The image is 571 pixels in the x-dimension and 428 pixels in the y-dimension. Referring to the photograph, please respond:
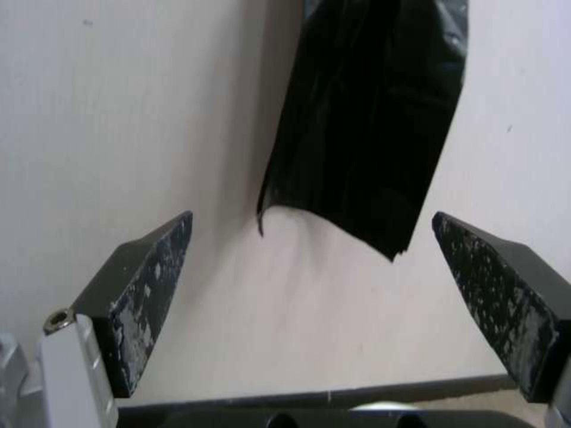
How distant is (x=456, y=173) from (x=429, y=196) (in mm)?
64

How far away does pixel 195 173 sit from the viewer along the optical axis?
15.62 inches

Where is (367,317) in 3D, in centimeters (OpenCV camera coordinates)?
(17.6, 16.6, 62.4)

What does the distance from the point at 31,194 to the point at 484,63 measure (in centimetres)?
69.0

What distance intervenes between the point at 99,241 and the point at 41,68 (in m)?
0.165

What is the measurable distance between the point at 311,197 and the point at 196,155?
17.6 cm

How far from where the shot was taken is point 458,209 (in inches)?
23.81

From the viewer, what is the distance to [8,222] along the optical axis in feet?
1.118

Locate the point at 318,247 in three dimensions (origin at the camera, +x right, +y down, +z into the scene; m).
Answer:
(0.057, 0.044, 0.516)

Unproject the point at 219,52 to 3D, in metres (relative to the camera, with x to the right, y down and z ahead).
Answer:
(-0.082, -0.151, 0.356)

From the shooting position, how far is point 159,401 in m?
0.510

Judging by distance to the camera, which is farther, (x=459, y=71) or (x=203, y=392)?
(x=203, y=392)

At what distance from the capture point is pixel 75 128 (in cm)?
33.2

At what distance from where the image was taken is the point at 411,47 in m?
0.357

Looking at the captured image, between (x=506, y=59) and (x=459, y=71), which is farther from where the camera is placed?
(x=506, y=59)

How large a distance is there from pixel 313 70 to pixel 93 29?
0.798 ft

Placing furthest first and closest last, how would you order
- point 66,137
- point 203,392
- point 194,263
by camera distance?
1. point 203,392
2. point 194,263
3. point 66,137

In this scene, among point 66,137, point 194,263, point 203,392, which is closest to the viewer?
point 66,137

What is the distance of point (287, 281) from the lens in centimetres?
51.8

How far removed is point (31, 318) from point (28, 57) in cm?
25.9

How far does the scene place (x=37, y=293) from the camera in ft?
1.242

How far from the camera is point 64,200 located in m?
0.353

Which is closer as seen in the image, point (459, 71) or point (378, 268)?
point (459, 71)
